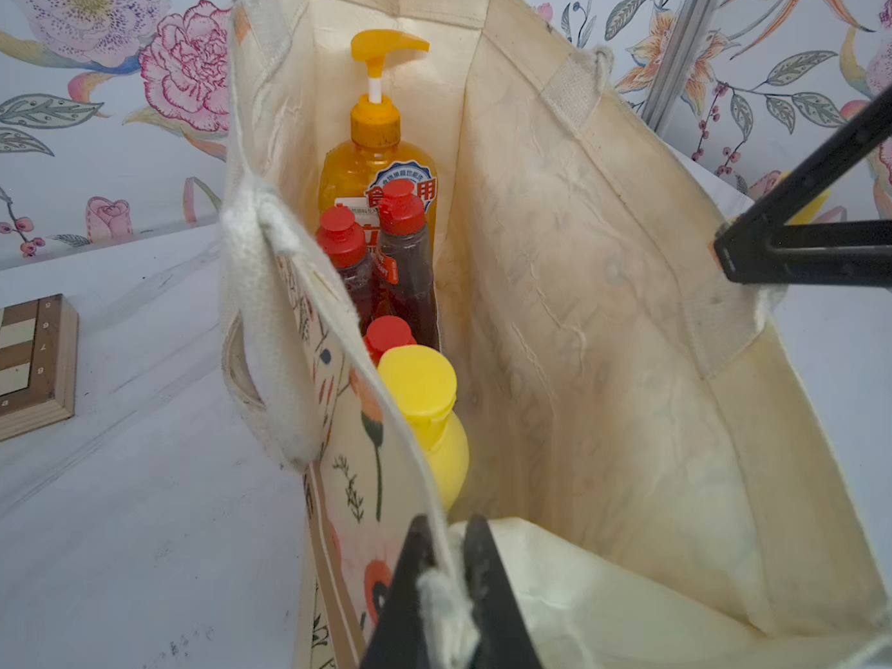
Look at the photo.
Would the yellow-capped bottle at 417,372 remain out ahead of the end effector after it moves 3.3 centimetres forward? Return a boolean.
true

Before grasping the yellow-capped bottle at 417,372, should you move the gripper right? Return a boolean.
false

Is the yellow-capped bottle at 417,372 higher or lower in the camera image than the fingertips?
higher

